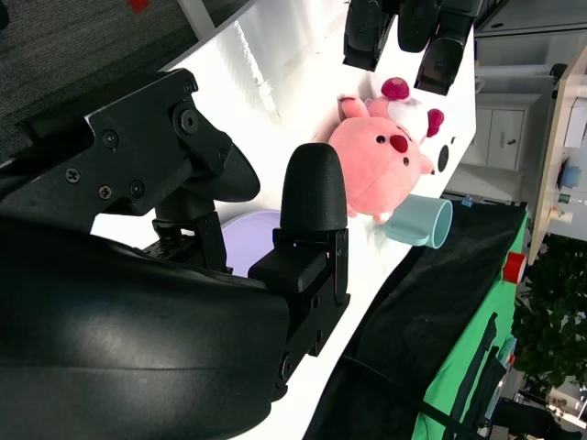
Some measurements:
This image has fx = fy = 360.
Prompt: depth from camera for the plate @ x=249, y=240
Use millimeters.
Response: 376 millimeters

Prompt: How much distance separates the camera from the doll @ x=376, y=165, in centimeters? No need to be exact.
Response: 41 centimeters

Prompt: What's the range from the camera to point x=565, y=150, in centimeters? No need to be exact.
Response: 209 centimeters

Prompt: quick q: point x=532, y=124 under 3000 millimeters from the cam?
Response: yes

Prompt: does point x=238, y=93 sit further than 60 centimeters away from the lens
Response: no

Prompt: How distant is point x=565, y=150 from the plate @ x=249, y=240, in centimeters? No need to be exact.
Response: 240 centimeters

